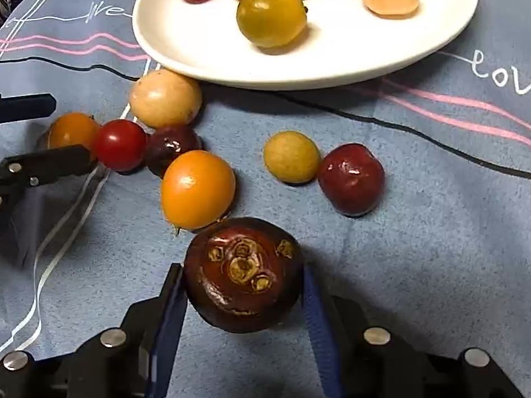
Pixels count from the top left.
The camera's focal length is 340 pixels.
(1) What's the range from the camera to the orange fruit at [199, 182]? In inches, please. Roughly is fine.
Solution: 6 inches
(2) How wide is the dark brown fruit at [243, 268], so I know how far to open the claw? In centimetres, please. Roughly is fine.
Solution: 4 centimetres
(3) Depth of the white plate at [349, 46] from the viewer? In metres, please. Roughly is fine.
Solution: 0.19 metres
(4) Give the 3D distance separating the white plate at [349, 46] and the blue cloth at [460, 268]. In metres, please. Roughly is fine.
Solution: 0.14 metres
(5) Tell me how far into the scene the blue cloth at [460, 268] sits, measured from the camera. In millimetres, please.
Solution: 128 millimetres
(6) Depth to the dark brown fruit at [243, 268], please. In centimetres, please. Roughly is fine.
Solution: 11 centimetres
